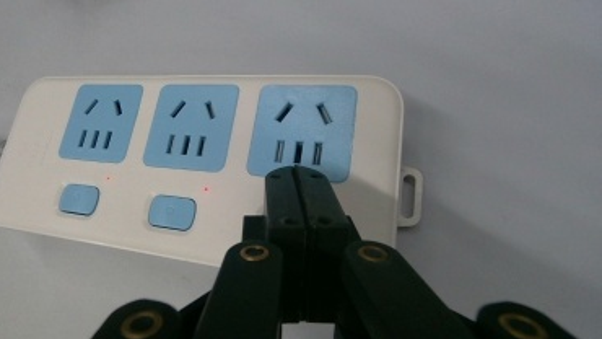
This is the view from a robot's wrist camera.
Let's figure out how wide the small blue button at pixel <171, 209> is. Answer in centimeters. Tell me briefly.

Around 1.1 cm across.

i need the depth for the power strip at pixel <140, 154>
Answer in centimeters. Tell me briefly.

Its depth is about 13.5 cm.

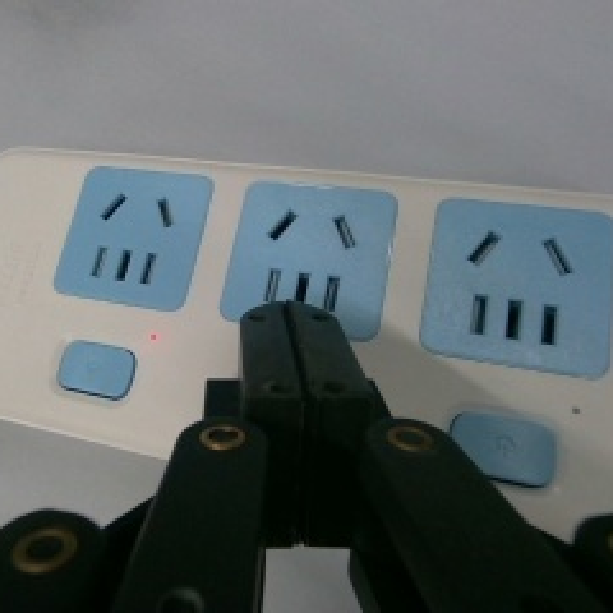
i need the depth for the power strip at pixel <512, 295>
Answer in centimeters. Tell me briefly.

Its depth is about 10.8 cm.

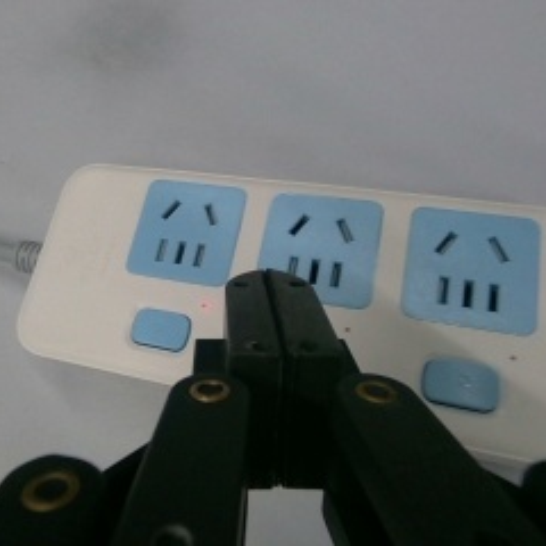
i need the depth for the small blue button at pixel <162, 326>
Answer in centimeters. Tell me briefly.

Its depth is about 14.9 cm.

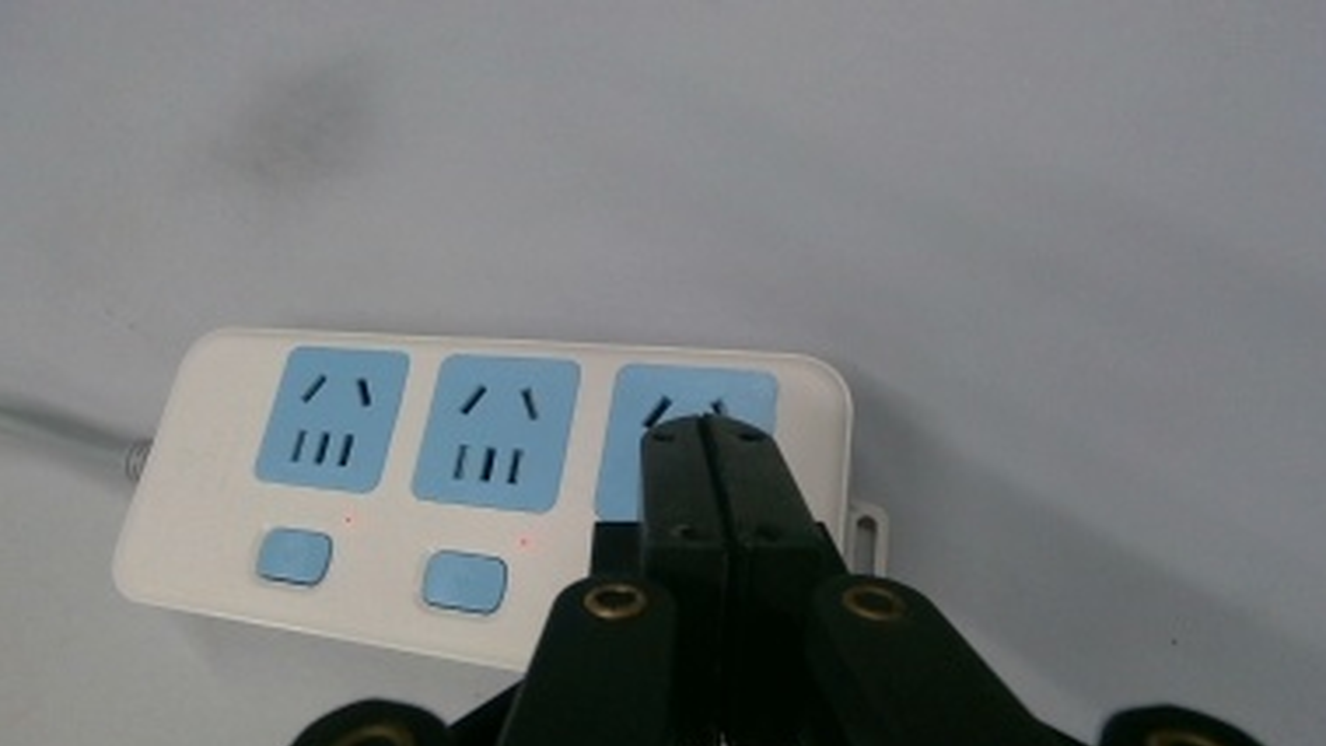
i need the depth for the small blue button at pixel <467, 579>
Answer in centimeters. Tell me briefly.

Its depth is about 15.6 cm.

